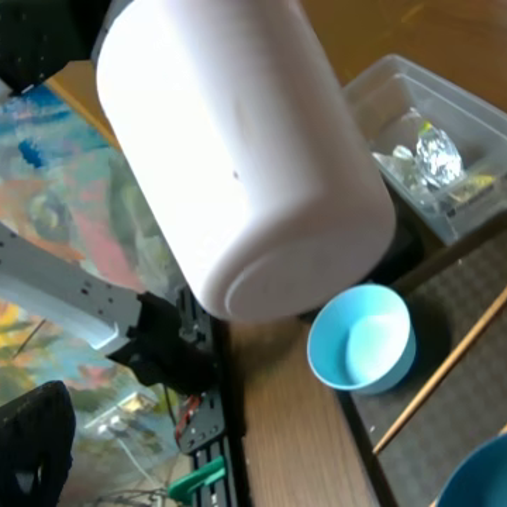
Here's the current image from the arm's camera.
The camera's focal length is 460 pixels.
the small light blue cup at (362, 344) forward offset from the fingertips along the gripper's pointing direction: 35.7 centimetres.
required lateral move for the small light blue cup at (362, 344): Right.
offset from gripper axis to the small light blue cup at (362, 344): Right by 8.6 centimetres; down by 24.1 centimetres.
